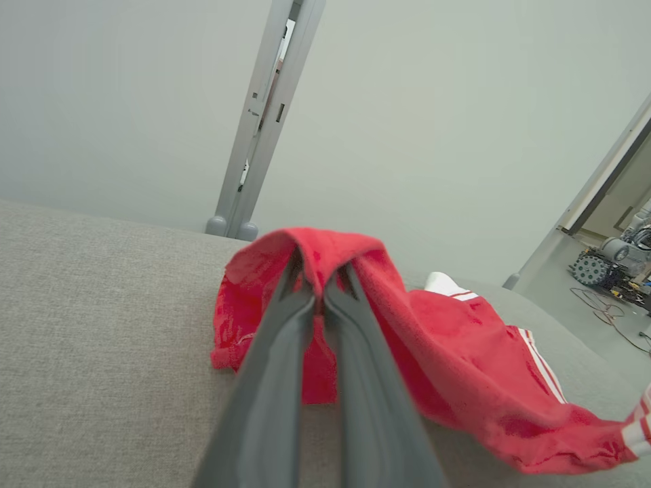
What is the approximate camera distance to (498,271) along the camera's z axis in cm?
112.0

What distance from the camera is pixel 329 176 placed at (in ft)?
2.361

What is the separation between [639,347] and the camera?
6.152ft

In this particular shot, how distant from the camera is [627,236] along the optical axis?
8.655 feet

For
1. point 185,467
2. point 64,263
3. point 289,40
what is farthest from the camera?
point 289,40

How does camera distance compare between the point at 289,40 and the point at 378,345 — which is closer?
the point at 378,345

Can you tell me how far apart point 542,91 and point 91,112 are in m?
0.942

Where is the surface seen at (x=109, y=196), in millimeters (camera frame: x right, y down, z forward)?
(-412, -90, 600)

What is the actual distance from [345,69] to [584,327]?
1989 mm

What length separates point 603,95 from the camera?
84.1cm

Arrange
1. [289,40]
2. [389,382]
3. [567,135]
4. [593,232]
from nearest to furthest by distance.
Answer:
[389,382] → [289,40] → [567,135] → [593,232]

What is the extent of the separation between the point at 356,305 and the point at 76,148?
2.178 ft

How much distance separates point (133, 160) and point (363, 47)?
0.471 metres

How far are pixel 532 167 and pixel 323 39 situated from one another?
2.192 ft

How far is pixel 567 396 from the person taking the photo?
389 mm

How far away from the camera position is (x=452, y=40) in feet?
2.099

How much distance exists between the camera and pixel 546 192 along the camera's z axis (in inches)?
38.53

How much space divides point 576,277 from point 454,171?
2318 millimetres

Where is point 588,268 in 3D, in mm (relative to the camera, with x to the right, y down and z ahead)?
(1900, 179, 2469)

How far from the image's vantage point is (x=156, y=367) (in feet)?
0.698

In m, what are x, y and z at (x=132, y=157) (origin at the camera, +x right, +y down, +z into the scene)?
(-0.353, -0.159, 0.577)

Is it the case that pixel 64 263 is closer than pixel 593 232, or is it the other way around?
pixel 64 263

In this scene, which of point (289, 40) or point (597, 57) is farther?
point (597, 57)
